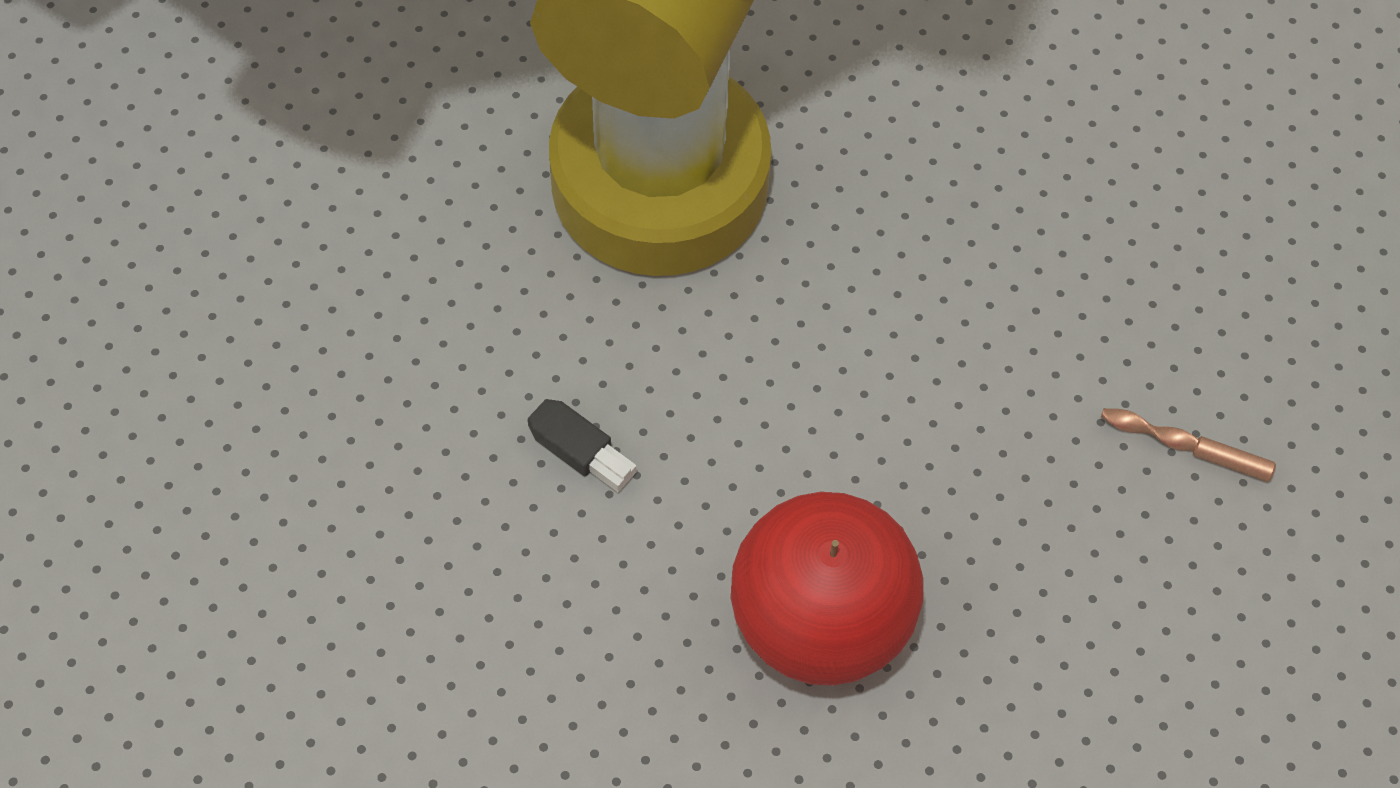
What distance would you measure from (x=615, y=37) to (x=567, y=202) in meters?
0.13

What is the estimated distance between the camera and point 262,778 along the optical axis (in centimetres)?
81.5

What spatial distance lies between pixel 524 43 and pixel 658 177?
128 mm

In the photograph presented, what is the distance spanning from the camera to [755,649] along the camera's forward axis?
809 mm

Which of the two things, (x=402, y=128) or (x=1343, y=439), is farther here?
(x=402, y=128)

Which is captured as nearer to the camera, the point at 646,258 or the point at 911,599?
the point at 911,599

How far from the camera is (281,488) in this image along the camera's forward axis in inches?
34.19

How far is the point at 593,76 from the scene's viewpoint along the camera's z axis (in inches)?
31.83

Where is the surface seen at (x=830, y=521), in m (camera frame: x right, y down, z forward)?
(0.048, 0.047, 0.795)

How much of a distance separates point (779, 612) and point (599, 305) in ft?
0.60

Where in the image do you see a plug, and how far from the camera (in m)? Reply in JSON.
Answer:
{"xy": [579, 443], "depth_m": 0.867}

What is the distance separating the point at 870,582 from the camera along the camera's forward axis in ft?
2.58

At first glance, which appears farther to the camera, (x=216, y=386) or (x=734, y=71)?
(x=734, y=71)

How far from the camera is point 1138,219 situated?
93.2 centimetres

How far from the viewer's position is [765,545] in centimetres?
79.8

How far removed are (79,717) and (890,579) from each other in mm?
311

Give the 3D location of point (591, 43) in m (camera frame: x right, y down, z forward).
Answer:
(-0.039, -0.127, 0.790)

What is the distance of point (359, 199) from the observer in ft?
3.05
